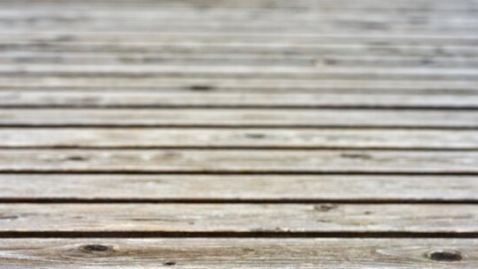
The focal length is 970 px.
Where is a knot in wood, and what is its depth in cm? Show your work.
Position in the image: (445, 256)
Edges: (428, 255), (460, 256)
Apparent size = sqrt((460 - 428)^2 + (256 - 255)^2) = 32 px
Physical size ≈ 2.6 cm
Depth = focal length * physical size / apparent size = 970 * 2.6 / 32 = 78.8 cm
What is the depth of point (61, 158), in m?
0.958
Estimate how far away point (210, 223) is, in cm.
82.7
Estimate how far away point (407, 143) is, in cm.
100.6
